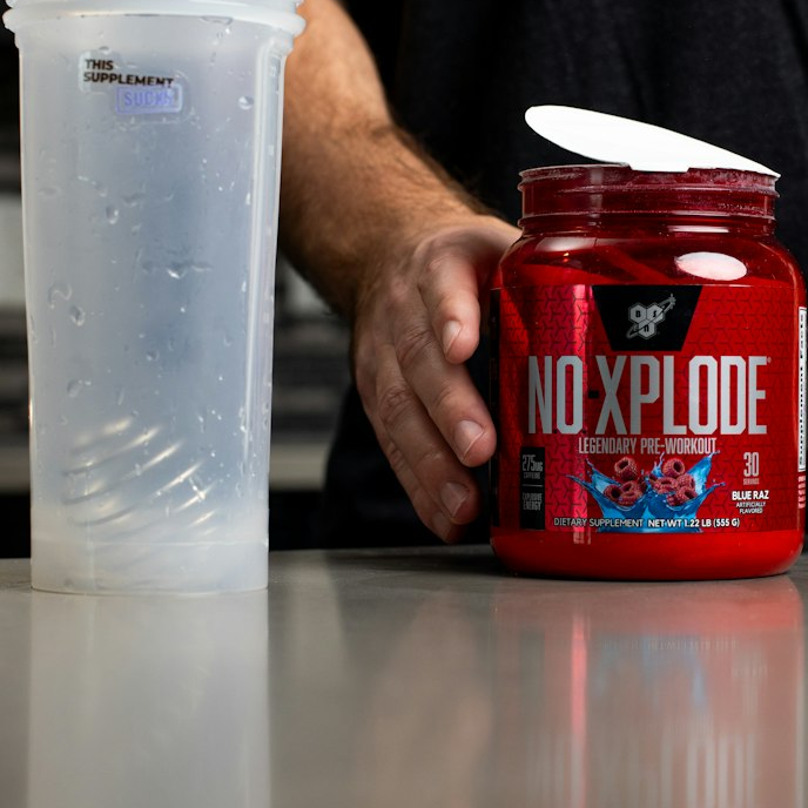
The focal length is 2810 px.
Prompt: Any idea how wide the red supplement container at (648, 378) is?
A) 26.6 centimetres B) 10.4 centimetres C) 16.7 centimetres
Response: B

